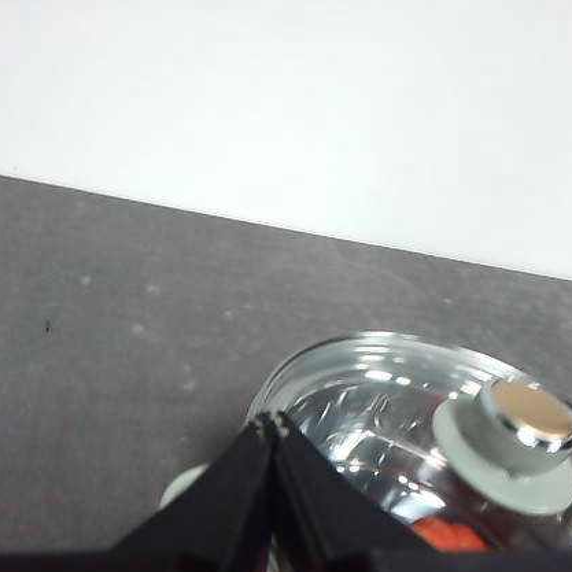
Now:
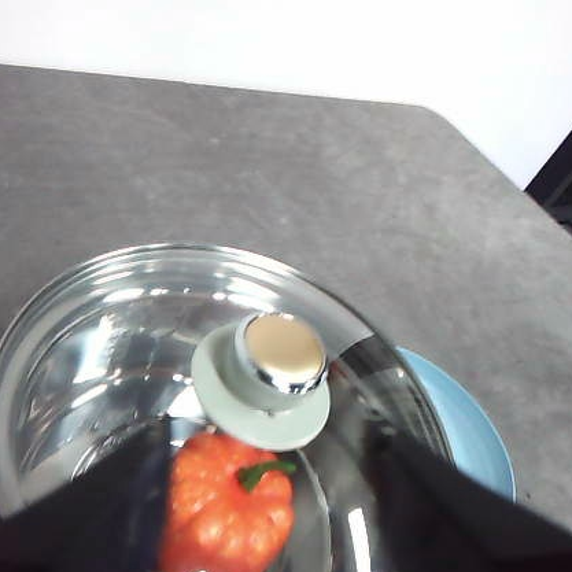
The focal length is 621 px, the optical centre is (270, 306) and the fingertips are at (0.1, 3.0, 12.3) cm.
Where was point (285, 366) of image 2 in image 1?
[531, 422]
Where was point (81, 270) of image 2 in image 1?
[336, 342]
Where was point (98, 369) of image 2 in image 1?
[336, 449]
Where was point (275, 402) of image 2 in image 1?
[518, 458]
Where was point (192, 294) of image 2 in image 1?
[430, 390]
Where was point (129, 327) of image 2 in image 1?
[367, 416]
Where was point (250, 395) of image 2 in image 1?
[493, 448]
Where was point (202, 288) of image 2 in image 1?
[440, 386]
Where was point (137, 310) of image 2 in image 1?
[379, 397]
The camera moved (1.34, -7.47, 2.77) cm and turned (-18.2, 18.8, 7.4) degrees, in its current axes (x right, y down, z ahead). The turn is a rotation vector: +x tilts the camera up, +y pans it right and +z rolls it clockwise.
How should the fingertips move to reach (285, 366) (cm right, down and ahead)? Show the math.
Same point in image 1: (531, 422)
Lens distortion: small
Without the rotation = (531, 422) rotated by (18.2, -18.8, -7.4) degrees = (311, 201)
Shift in y = 201 - 366 = -165 px
Pixels from centre = 201 - 306 = -105 px
Depth = (focal length · move down - pixels from centre · move ahead) / shift = (621 · (-7.47) - (-105) · 2.77) / (-165) = (-4638.87 - (-290.85)) / (-165) = -4348.02 / (-165) = 26.4 cm
Right of the camera = (x - centre x) · depth / focal length = (285 - 270) · 26.4 / 621 = 0.6 cm
Down from the camera = (y - centre y) · depth / focal length = (366 - 306) · 26.4 / 621 = 2.6 cm
From the fingertips = (right, down, depth) - fingertips = (0.6, 2.6, 26.4) - (0.1, 3.0, 12.3) = (0.5, -0.4, 14.1) cm
If I closed now, would that point be between the fingertips? no
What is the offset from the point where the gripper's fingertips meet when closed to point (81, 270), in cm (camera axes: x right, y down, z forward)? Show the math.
Same point in image 1: (336, 342)
Lens distortion: small
Without the rotation = (336, 342) rotated by (18.2, -18.8, -7.4) degrees = (118, 143)
Shift in y = 143 - 270 = -127 px
Pixels from centre = 143 - 306 = -163 px
Depth = (focal length · move down - pixels from centre · move ahead) / shift = (621 · (-7.47) - (-163) · 2.77) / (-127) = (-4638.87 - (-451.51)) / (-127) = -4187.36 / (-127) = 33.0 cm
Right of the camera = (x - centre x) · depth / focal length = (81 - 270) · 33.0 / 621 = -10.0 cm
Down from the camera = (y - centre y) · depth / focal length = (270 - 306) · 33.0 / 621 = -1.9 cm
From the fingertips = (right, down, depth) - fingertips = (-10.0, -1.9, 33.0) - (0.1, 3.0, 12.3) = (-10.1, -4.9, 20.7) cm
If I closed now, would that point be between the fingertips? no
